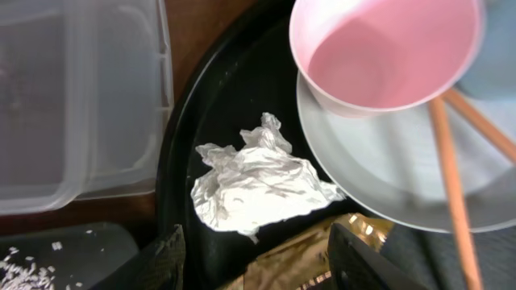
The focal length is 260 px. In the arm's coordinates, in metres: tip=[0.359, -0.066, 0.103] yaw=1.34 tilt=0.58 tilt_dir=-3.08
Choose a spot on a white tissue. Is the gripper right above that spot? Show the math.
White tissue: pixel (260, 188)
Where the gripper would land: (277, 211)
Error right in the image ≈ -0.010 m
Error up in the image ≈ 0.014 m
Image right, in the arm's axes = (cos(yaw), sin(yaw)) = (cos(1.34), sin(1.34)) = (0.229, 0.973)
Image up, in the arm's axes = (-sin(yaw), cos(yaw)) = (-0.973, 0.229)
Move = error right × image right + error up × image up = -0.010 × (0.229, 0.973) + 0.014 × (-0.973, 0.229) = (-0.016, -0.007) m
Target = tip + move = (0.359, -0.066) + (-0.016, -0.007) = (0.343, -0.073) m
Length of the move = √((-0.016)² + (-0.007)²) = 0.017 m
Lined up (within 0.02 m)? 0.017 < 0.02, so yes
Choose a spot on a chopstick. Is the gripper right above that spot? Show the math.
Chopstick: pixel (438, 112)
Where the gripper would land: (277, 211)
Error right in the image ≈ 0.096 m
Error up in the image ≈ 0.060 m
Image right, in the arm's axes = (cos(yaw), sin(yaw)) = (cos(1.34), sin(1.34)) = (0.229, 0.973)
Image up, in the arm's axes = (-sin(yaw), cos(yaw)) = (-0.973, 0.229)
Move = error right × image right + error up × image up = 0.096 × (0.229, 0.973) + 0.060 × (-0.973, 0.229) = (-0.036, 0.107) m
Target = tip + move = (0.359, -0.066) + (-0.036, 0.107) = (0.323, 0.041) m
Length of the move = √((-0.036)² + 0.107²) = 0.113 m
Lined up (within 0.02 m)? 0.113 ≥ 0.02, so no
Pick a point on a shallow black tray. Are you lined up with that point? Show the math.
Shallow black tray: pixel (243, 80)
Where the gripper would land: (277, 211)
Error right in the image ≈ -0.034 m
Error up in the image ≈ 0.099 m
Image right, in the arm's axes = (cos(yaw), sin(yaw)) = (cos(1.34), sin(1.34)) = (0.229, 0.973)
Image up, in the arm's axes = (-sin(yaw), cos(yaw)) = (-0.973, 0.229)
Move = error right × image right + error up × image up = -0.034 × (0.229, 0.973) + 0.099 × (-0.973, 0.229) = (-0.104, -0.010) m
Target = tip + move = (0.359, -0.066) + (-0.104, -0.010) = (0.255, -0.076) m
Length of the move = √((-0.104)² + (-0.010)²) = 0.104 m
Lined up (within 0.02 m)? 0.104 ≥ 0.02, so no
